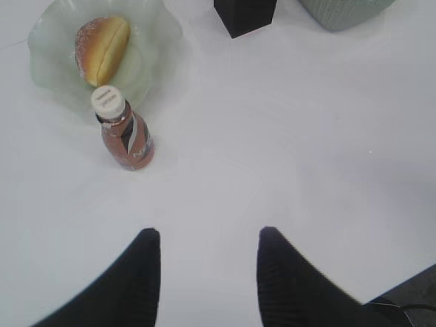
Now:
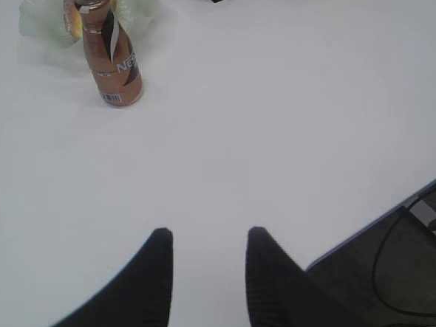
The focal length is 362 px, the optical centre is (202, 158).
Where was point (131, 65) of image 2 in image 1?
[146, 148]
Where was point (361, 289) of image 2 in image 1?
hidden
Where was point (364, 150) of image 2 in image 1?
[345, 252]
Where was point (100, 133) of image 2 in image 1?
[114, 199]
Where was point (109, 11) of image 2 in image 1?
[130, 121]
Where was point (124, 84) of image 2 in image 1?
[138, 161]
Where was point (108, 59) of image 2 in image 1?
[125, 151]
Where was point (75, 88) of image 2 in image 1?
[89, 140]
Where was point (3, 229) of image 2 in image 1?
[33, 294]
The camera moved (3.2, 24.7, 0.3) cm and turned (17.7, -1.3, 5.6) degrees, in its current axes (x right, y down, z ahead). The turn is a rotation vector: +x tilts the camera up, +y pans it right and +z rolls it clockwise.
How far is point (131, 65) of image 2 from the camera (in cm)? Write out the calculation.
Match in image 1: (146, 148)
Lens distortion: small
With the camera's turn undone = (146, 148) rotated by (-17.7, 1.3, -5.6) degrees = (157, 268)
Disparity in y = 268 - 65 = 203 px
Pixels from centre = 268 - 158 = 110 px
Depth = (focal length * move down - pixels from centre * move ahead) / disparity = (362 * 24.7 - 110 * 0.3) / 203 = (8941.4 - 33) / 203 = 8908.4 / 203 = 43.9 cm
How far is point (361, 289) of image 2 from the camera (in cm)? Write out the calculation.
Match in image 1: hidden, so can't triangulate
Depth by eye ~ 116.5 cm
